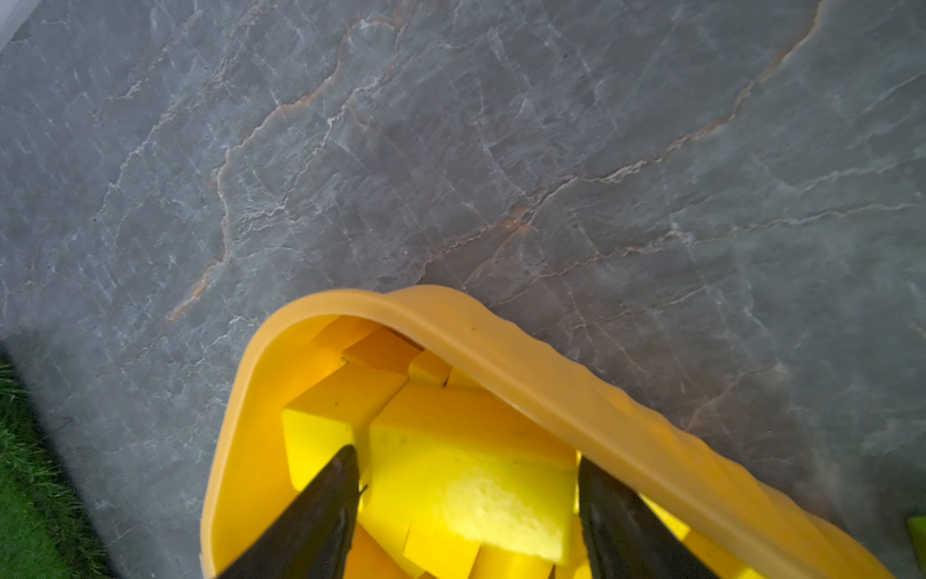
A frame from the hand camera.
[request] Which direction and how far sideways to align the fingertips with the wide yellow block at (x=439, y=549) in centimetres?
[reply] 1.1 cm left
[request] Teleop question: on the wrist feed, do I drive up or down to aim at the wide yellow block at (x=439, y=549)?
Options: up | down
[reply] down
[request] What's the forward offset of the wide yellow block at (x=439, y=549) from the fingertips along the tool axis in centimetres?
[reply] 1.2 cm
